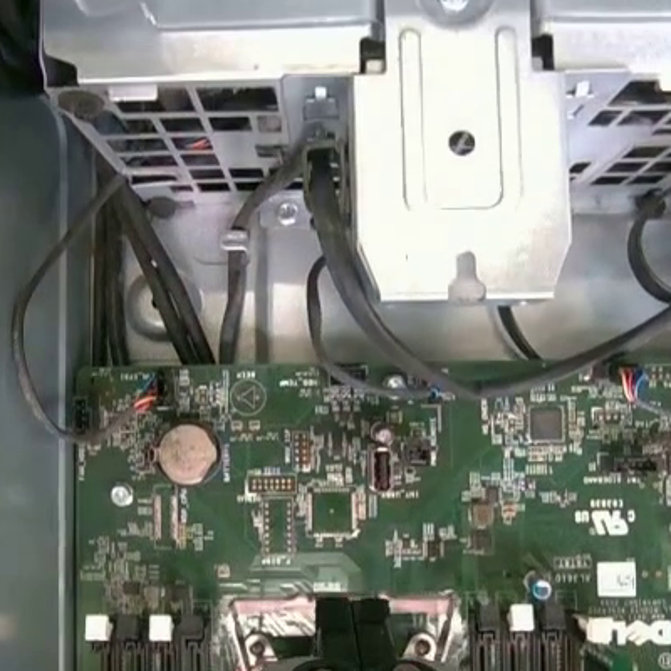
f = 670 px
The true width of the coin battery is 21 mm.
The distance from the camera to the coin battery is 223 mm.
